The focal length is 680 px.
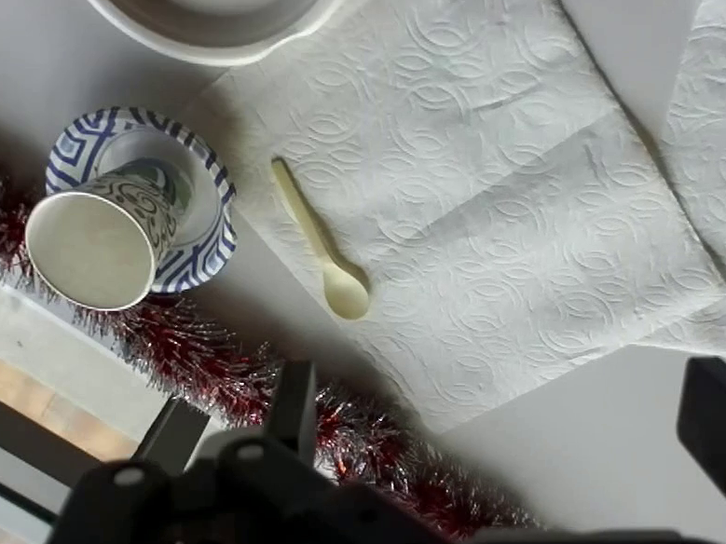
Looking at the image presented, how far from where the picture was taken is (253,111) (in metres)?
0.511

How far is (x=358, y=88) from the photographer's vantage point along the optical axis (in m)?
0.490

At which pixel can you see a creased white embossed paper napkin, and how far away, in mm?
(516, 223), 516 mm

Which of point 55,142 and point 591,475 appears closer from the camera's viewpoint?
point 55,142

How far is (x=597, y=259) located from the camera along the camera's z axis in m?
0.525

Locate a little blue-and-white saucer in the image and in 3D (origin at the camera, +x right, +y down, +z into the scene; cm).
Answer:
[212, 251], at (-11.8, -1.6, 53.8)

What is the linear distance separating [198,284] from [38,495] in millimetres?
311

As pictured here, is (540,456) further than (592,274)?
Yes

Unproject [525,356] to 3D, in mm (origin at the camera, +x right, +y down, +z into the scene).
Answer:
(138, 72, 575)

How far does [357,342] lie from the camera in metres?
0.594

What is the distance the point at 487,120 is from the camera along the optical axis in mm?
489

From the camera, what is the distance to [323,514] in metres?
0.091

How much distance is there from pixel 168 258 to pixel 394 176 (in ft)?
0.645

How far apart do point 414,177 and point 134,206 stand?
7.87 inches

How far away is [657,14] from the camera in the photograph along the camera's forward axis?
449 mm

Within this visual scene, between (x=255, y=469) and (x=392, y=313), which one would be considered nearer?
(x=255, y=469)

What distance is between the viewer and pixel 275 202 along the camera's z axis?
0.541 metres

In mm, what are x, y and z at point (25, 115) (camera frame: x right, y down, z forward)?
(-260, -121, 538)

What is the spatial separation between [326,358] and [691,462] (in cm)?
34.4
